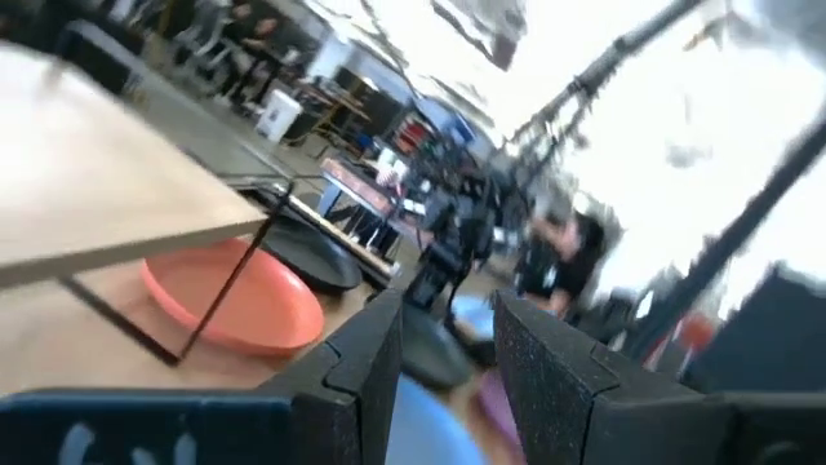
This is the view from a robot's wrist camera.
End effector frame, image vertical: up or down toward the orange plate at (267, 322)? Reply in plain English. -> In the picture, down.
Looking at the image, does the orange plate sit to the right of the end effector? -> No.
How much reach is still needed along the approach axis to get level with the orange plate (cm)? Reply in plain English. -> Roughly 29.6 centimetres.
